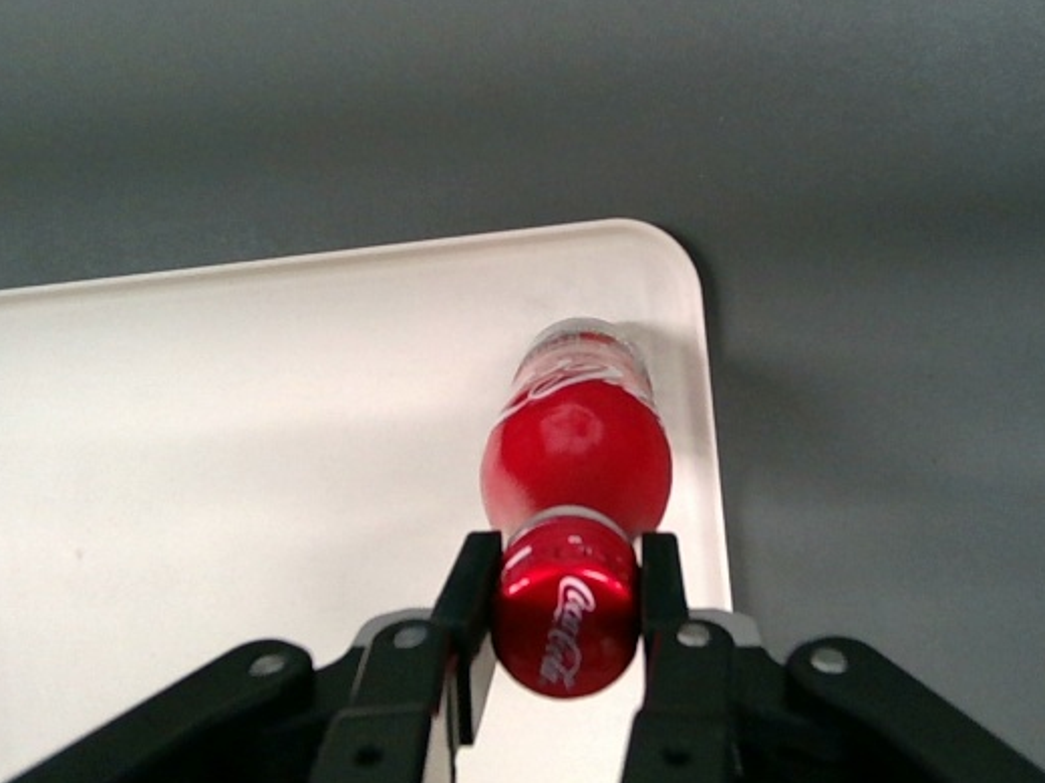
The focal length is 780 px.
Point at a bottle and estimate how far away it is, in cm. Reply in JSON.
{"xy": [574, 472], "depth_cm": 16.9}
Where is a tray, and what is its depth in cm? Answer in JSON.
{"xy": [212, 459], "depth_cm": 35.7}
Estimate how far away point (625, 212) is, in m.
0.339
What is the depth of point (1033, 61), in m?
0.321
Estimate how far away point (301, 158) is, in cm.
35.3
